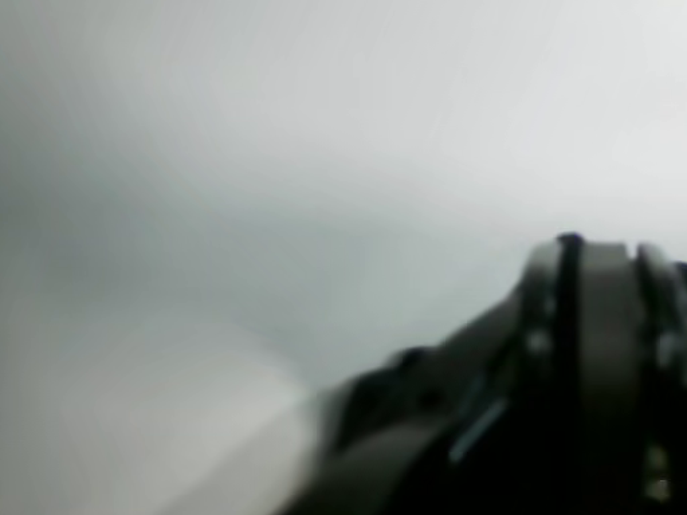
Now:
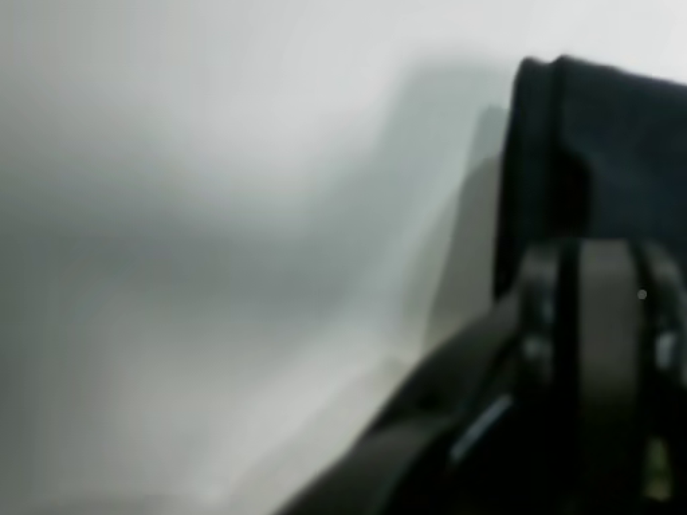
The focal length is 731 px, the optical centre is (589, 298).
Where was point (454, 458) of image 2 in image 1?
on the gripper
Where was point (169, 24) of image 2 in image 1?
out of view
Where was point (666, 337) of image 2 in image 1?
on the gripper
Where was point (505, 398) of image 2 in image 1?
on the gripper
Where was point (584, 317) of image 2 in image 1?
on the gripper
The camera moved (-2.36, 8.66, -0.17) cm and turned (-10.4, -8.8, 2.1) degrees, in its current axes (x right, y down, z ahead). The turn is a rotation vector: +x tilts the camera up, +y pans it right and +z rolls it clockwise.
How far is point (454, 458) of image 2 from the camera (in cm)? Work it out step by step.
Match in image 1: it moves with the camera, so can't triangulate
Depth ≈ 7.9 cm
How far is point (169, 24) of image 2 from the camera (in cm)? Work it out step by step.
Match in image 1: out of view, so can't triangulate
Depth ≈ 20.6 cm
